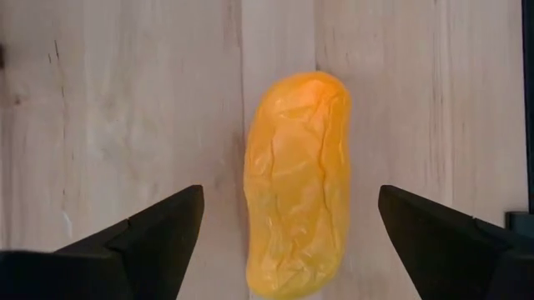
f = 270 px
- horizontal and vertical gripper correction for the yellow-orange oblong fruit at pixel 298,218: right 0.1 inches, down 0.6 inches
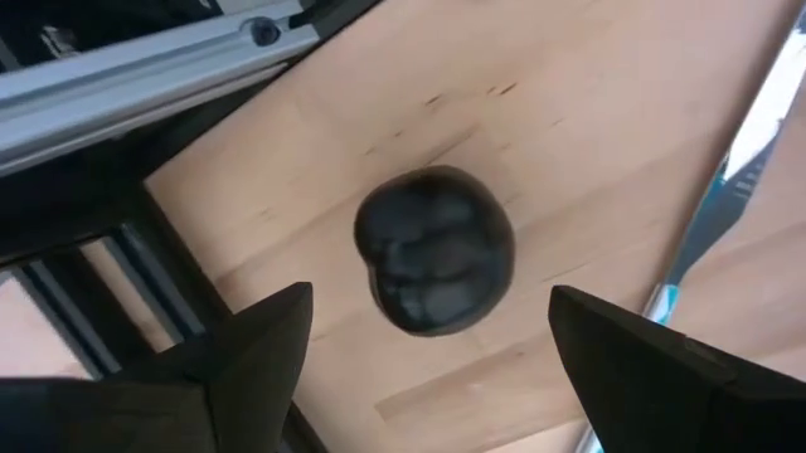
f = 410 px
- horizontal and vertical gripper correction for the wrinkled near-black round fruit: left 0.0 inches, up 0.3 inches
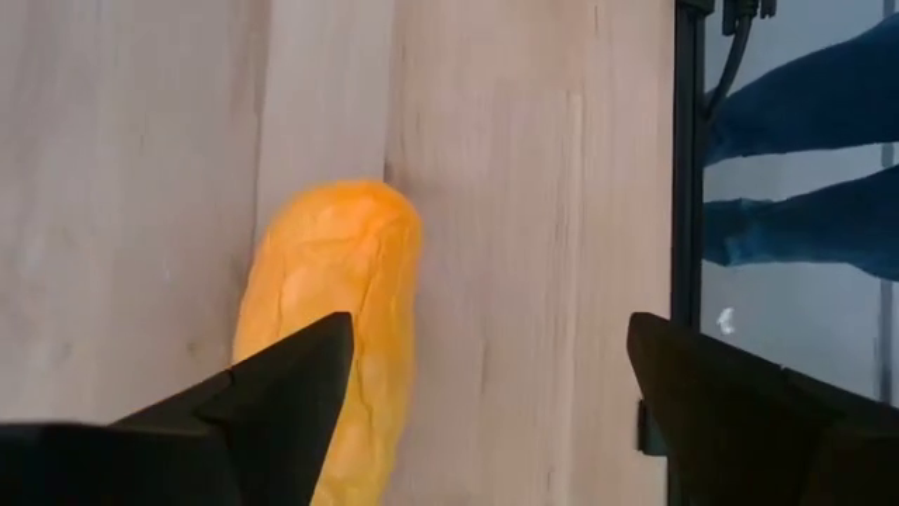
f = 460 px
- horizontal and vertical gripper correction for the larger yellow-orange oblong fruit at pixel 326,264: left 1.8 inches, up 0.3 inches
